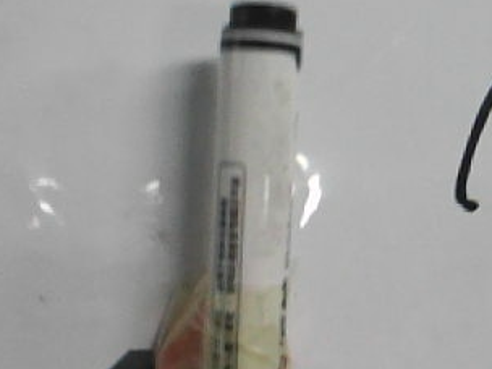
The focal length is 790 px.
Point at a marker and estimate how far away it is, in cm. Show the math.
Pixel: (245, 353)
Opposite edges: (210, 301), (286, 305)
Span in the image = √((286 - 210)² + (305 - 301)²) = 76 px
True span ≈ 1.4 cm
Distance from the camera = focal length · true span / span in the image = 790 · 1.4 / 76 = 14.6 cm
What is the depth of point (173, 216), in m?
0.165
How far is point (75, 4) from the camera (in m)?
0.152
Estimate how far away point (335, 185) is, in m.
0.180
